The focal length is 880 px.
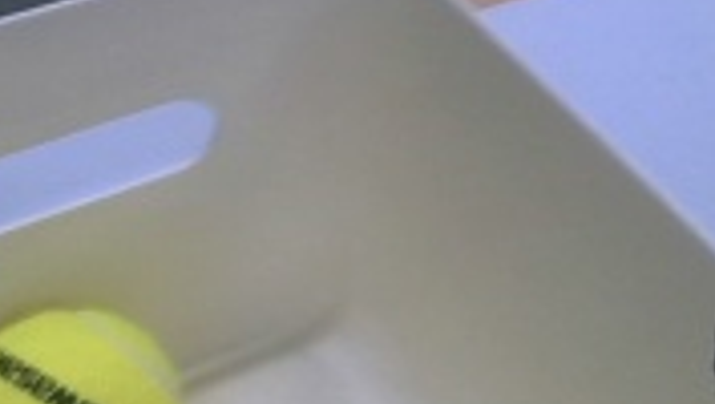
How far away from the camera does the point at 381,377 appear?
0.294 m

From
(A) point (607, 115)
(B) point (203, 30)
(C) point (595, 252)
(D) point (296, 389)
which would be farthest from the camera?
(A) point (607, 115)

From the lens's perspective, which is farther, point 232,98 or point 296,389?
point 296,389

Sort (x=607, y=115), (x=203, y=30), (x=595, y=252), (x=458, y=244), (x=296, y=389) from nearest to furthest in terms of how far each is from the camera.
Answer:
(x=595, y=252) → (x=203, y=30) → (x=458, y=244) → (x=296, y=389) → (x=607, y=115)

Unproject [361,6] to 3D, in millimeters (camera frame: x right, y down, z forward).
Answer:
(0, -47, 220)

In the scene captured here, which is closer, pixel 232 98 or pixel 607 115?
pixel 232 98

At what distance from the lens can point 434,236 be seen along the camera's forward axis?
0.248 meters

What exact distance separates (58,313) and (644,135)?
264 millimetres

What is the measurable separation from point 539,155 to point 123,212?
0.115 m

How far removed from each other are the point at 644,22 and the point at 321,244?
24.2cm

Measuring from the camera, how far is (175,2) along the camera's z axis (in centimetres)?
20.9

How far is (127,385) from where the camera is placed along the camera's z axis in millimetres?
232

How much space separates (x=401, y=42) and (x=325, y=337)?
125 mm

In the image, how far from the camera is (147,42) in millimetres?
212

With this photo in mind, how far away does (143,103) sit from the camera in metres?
0.223

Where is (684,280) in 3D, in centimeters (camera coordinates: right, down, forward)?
(6.1, 1.5, 17.0)

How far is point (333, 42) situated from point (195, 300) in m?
0.099

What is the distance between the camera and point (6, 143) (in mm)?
208

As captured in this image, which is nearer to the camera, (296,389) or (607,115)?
(296,389)

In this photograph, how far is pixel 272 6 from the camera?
220mm

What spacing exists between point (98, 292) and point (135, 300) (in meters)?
0.013

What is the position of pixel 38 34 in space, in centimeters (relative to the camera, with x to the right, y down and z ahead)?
(-7.2, -3.8, 19.6)

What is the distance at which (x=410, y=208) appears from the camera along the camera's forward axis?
0.837ft
